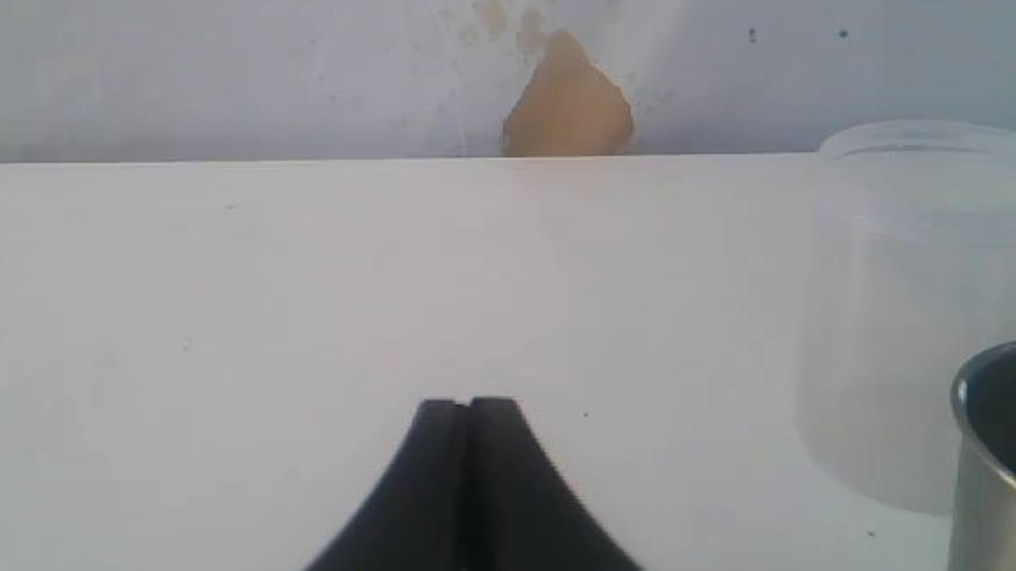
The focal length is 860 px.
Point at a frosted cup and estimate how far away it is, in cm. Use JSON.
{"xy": [910, 309], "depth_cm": 32.7}
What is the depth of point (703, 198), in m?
0.65
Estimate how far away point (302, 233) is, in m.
0.61
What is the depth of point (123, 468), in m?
0.40
